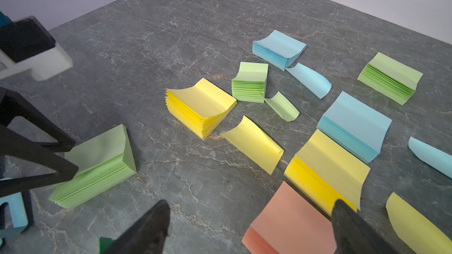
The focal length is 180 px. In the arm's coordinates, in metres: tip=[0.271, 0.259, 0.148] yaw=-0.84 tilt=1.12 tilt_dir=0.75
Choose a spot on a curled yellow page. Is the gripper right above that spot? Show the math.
Curled yellow page: at (415, 229)
Spot straight below the gripper: (253, 232)
Error right in the image ≈ 0.174 m
Error up in the image ≈ 0.007 m
Image right, in the arm's axes = (cos(yaw), sin(yaw)) = (cos(-0.84), sin(-0.84)) = (0.667, -0.745)
Image up, in the arm's axes = (-sin(yaw), cos(yaw)) = (0.745, 0.667)
Move = error right × image right + error up × image up = 0.174 × (0.667, -0.745) + 0.007 × (0.745, 0.667) = (0.121, -0.125) m
Goal = tip + move = (0.271, 0.259) + (0.121, -0.125) = (0.392, 0.134) m
Length of the move = √(0.121² + (-0.125)²) = 0.174 m
Lined up (within 0.02 m)? 0.174 ≥ 0.02, so no
